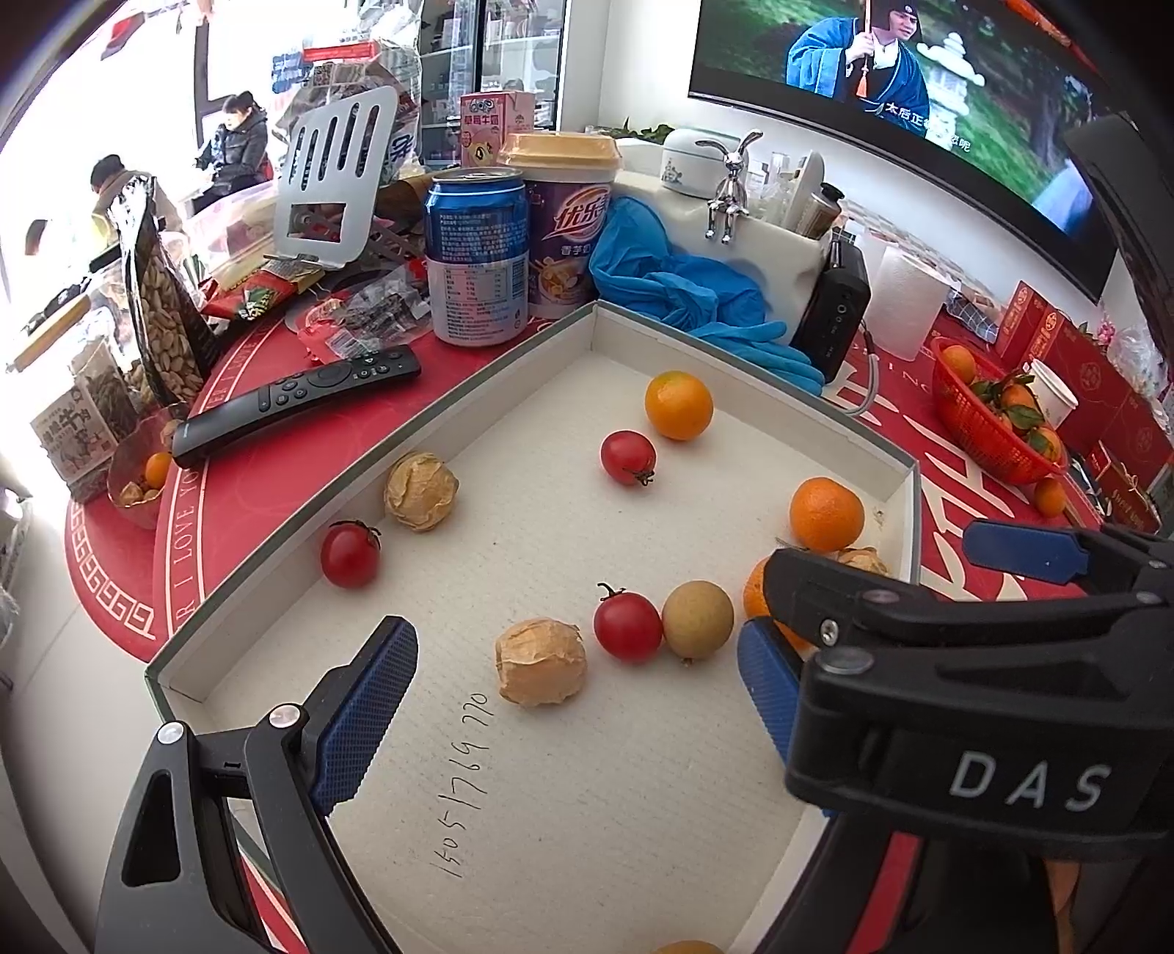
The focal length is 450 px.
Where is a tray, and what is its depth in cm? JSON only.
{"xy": [629, 816], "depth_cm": 11.5}
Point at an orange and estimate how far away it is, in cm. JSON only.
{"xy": [825, 511], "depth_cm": 16.8}
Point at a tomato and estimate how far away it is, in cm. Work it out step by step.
Position in the image: (629, 630)
Endpoints: (594, 615), (661, 638)
Size in pixels = sqrt((661 - 594)^2 + (638 - 615)^2) = 71 px
Actual size ≈ 2.4 cm
Depth = focal length * actual size / size in pixels = 450 * 2.4 / 71 = 15.2 cm
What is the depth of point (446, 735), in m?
0.13
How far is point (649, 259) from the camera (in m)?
0.28
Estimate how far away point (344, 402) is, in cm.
23.4
